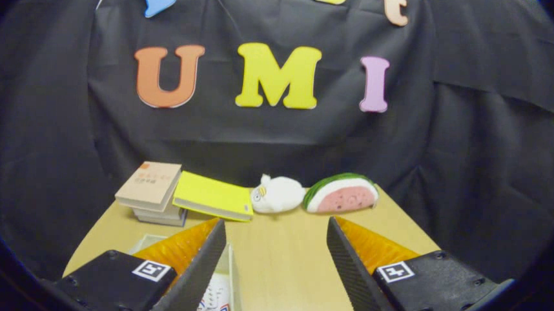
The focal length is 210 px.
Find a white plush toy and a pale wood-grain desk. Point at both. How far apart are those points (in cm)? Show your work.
White plush toy: pixel (277, 193), depth ≈ 66.2 cm
Pale wood-grain desk: pixel (280, 280), depth ≈ 38.6 cm
Gap in the image plane ≈ 18.5 cm
Depth gap = 66.2 - 38.6 = 27.6 cm
Distance = sqrt(gap in the image plane^2 + depth gap^2) = sqrt(18.5^2 + 27.6^2) = 33.2 cm
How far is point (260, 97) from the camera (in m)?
0.828
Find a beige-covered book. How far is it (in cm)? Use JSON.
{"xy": [148, 185], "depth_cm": 53.5}
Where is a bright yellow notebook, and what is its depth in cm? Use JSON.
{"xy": [212, 195], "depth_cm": 60.9}
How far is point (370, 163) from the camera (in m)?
0.994
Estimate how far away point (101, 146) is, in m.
0.744
